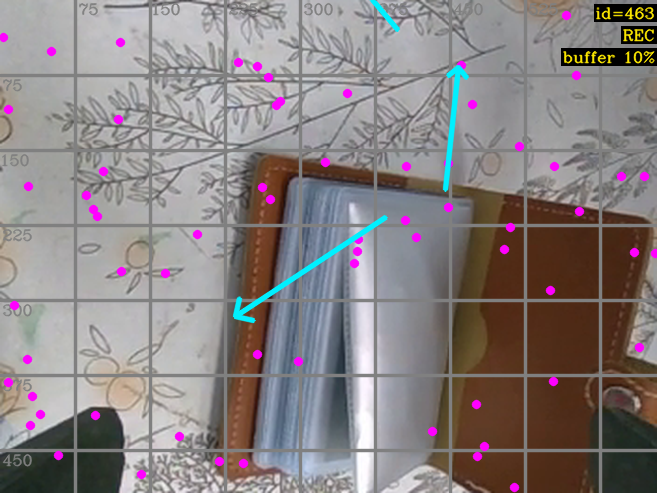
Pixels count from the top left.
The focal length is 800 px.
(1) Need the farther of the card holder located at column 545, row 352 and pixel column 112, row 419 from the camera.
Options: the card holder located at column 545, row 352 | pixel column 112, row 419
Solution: the card holder located at column 545, row 352
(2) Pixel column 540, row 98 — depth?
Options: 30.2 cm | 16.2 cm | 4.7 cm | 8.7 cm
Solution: 30.2 cm
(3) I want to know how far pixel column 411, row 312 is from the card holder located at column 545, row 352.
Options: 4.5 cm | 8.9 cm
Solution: 4.5 cm
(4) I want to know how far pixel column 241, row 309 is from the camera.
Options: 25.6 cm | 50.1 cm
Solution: 25.6 cm
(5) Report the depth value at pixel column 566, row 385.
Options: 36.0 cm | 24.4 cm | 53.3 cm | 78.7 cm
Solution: 24.4 cm
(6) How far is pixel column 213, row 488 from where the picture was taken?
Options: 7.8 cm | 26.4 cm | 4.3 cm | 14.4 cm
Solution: 26.4 cm
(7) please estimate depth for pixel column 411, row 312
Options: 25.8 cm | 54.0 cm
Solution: 25.8 cm
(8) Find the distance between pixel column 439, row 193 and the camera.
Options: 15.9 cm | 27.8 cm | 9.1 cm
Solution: 27.8 cm
